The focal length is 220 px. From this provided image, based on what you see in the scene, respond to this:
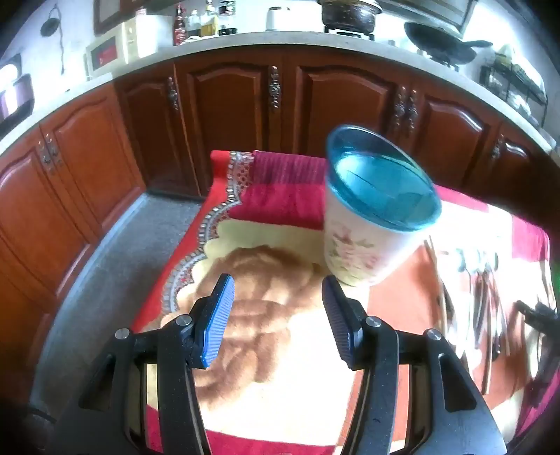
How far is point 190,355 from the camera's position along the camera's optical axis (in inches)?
2.57

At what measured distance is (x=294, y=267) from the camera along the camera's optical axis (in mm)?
253

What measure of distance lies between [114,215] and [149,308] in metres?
0.978

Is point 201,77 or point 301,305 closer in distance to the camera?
point 301,305

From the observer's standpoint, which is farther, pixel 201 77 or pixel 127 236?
pixel 127 236

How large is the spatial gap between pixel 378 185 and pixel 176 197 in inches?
45.48

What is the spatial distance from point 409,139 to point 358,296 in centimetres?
61.6

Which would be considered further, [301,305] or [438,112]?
[438,112]

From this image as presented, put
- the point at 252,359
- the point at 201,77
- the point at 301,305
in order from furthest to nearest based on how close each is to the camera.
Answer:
the point at 201,77 → the point at 301,305 → the point at 252,359

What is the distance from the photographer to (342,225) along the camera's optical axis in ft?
0.576

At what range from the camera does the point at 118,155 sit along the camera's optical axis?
801 mm

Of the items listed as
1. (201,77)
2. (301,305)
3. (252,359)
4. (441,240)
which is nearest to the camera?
(252,359)

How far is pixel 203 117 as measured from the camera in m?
0.705

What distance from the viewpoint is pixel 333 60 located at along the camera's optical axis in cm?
46.8

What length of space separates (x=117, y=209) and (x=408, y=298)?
3.999 ft

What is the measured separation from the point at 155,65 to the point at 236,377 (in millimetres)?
958

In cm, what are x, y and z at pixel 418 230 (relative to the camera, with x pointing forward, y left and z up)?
(14.2, -11.0, -0.1)

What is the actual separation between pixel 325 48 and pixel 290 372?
2.351ft

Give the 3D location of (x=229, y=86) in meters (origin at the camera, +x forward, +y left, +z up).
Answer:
(0.599, 0.160, 0.481)

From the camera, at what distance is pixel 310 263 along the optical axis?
10.09 inches

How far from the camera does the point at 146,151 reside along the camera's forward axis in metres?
0.877

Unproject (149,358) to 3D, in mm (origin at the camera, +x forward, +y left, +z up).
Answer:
(62, 49, -50)

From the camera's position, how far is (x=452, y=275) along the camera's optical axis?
0.231 metres
